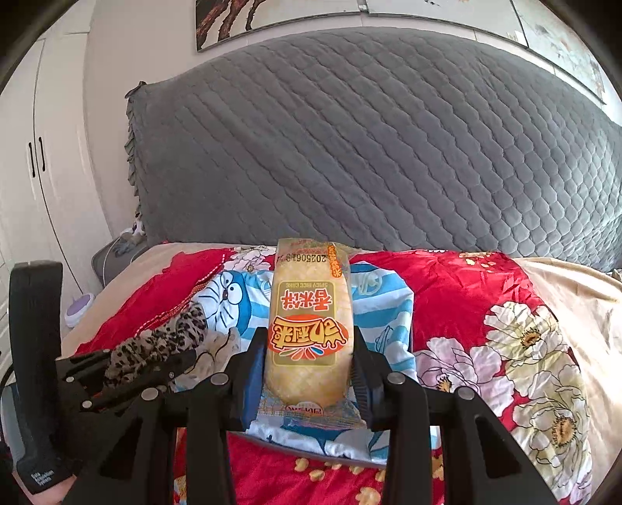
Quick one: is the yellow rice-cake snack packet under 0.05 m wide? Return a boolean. True
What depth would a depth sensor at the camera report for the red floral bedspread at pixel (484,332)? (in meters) Approximately 0.245 m
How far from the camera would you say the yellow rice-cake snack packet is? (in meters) Approximately 0.101 m
